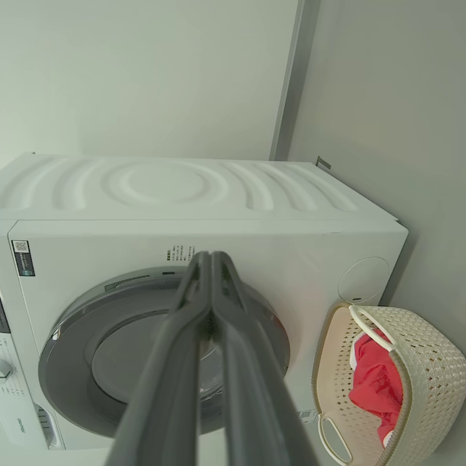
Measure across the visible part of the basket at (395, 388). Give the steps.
Actual span ≈ 27.0 cm
Endpoints: (312, 381), (465, 395)
Span in pixels = √((465 − 312)² + (395 − 381)²) = 154 px
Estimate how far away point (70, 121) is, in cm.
96.8
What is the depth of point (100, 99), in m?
0.947
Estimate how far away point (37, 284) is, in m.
0.513
